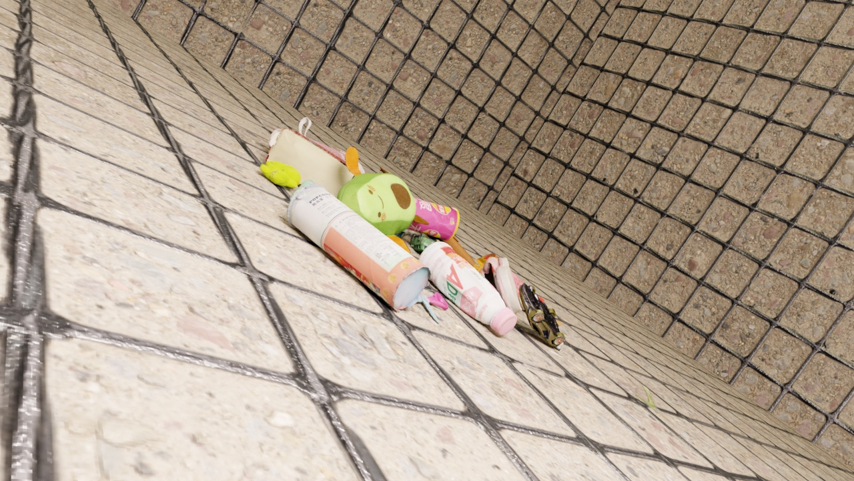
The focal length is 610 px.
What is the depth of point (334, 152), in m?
1.22
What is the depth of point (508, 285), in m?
1.30
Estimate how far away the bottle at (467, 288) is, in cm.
100.4
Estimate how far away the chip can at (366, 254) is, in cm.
81.5
